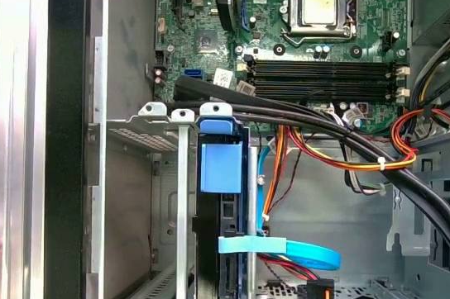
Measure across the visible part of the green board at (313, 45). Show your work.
Actual size ≈ 24.5 cm
Edge pixels: (156, 45), (406, 45)
Size in the image = 406 − 156 = 250 px
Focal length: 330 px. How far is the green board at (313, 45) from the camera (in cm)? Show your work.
Depth = focal length × actual size ÷ size in the image = 330 × 24.5 ÷ 250 = 32.3 cm
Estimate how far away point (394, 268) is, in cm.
33.2
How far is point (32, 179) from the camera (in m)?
0.330
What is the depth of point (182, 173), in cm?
17.8
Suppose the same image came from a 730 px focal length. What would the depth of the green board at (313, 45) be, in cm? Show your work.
Depth = focal length × actual size ÷ size in the image = 730 × 24.5 ÷ 250 = 71.5 cm
